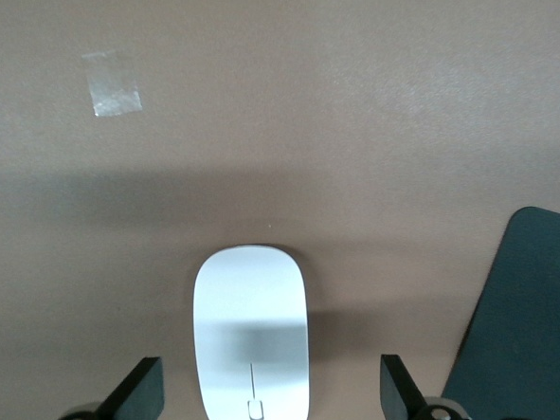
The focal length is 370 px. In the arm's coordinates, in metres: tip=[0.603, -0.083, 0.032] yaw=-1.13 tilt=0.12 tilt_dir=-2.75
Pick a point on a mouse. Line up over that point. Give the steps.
Mouse: pixel (250, 319)
Going straight down, the gripper lands at: (276, 338)
Gap right in the picture ≈ -0.013 m
Gap up in the picture ≈ 0.010 m
Picture right, in the arm's axes = (cos(yaw), sin(yaw)) = (cos(-1.13), sin(-1.13)) = (0.427, -0.904)
Picture up, in the arm's axes = (-sin(yaw), cos(yaw)) = (0.904, 0.427)
Move = gap right * picture right + gap up * picture up = -0.013 * (0.427, -0.904) + 0.010 * (0.904, 0.427) = (0.003, 0.016) m
Target = tip + move = (0.603, -0.083) + (0.003, 0.016) = (0.606, -0.067) m
Length of the move = sqrt(0.003^2 + 0.016^2) = 0.016 m
Lined up to begin with (within 0.02 m)? 0.016 < 0.02, so yes
